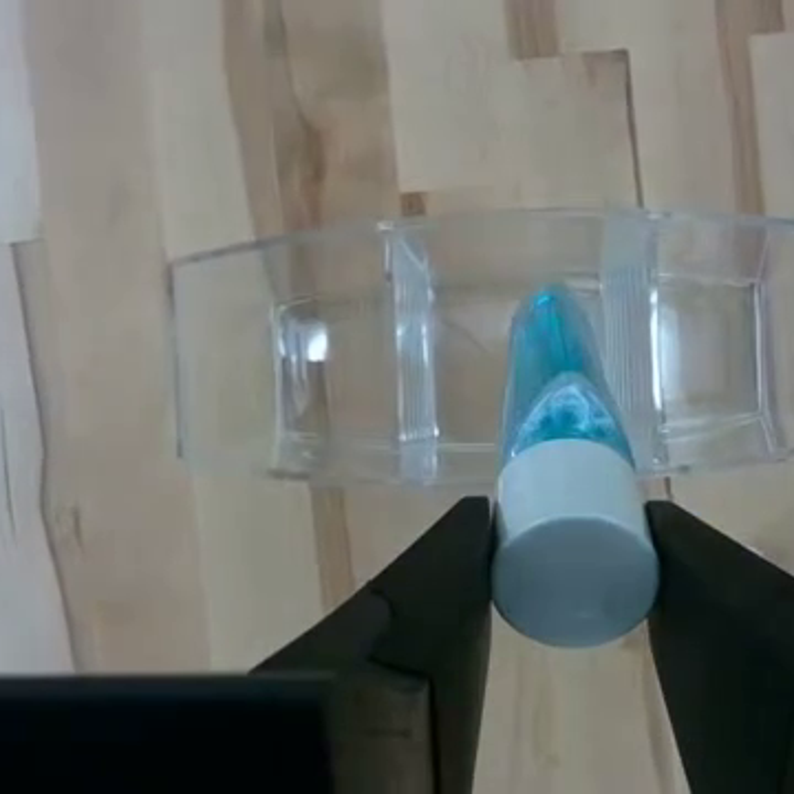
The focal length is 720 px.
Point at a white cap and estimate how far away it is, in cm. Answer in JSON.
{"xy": [574, 559], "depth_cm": 9.2}
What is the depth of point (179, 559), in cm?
26.3
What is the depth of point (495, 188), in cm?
25.9
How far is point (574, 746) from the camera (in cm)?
26.4
